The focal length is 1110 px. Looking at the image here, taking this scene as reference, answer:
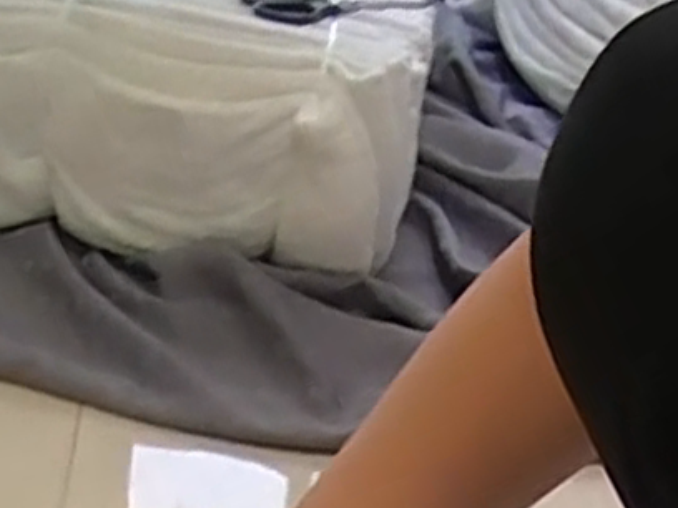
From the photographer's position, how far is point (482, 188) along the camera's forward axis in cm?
98.3

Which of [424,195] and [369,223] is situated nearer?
[369,223]

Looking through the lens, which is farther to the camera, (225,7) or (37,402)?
(225,7)

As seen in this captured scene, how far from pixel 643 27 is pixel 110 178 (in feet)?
1.944

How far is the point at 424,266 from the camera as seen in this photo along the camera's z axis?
0.899 meters

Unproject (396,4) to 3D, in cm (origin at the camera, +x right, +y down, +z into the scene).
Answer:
(4.5, -20.0, 89.0)

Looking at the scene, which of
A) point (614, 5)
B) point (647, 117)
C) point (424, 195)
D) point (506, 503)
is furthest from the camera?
point (614, 5)

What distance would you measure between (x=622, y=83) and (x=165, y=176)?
55.3cm

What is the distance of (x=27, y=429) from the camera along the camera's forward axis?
27.12 inches

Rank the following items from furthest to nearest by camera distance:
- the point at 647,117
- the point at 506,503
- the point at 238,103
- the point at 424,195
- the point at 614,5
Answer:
the point at 614,5 → the point at 424,195 → the point at 238,103 → the point at 506,503 → the point at 647,117

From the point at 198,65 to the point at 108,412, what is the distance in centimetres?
24.4

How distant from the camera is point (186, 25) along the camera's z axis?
0.770m

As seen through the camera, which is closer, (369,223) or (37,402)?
(37,402)

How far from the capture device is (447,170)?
99.1 centimetres

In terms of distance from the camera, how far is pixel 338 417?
72.1 cm

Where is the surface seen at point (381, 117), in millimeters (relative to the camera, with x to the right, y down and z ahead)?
(29, -95, 773)

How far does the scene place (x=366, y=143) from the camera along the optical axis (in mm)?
772

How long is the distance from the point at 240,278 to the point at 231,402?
0.121 metres

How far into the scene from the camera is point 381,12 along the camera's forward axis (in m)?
0.866

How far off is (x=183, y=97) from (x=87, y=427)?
9.22 inches

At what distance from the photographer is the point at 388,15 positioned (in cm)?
86.4

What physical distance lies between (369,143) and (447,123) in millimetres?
291

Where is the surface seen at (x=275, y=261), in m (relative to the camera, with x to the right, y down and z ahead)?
(-0.048, 0.005, 0.821)
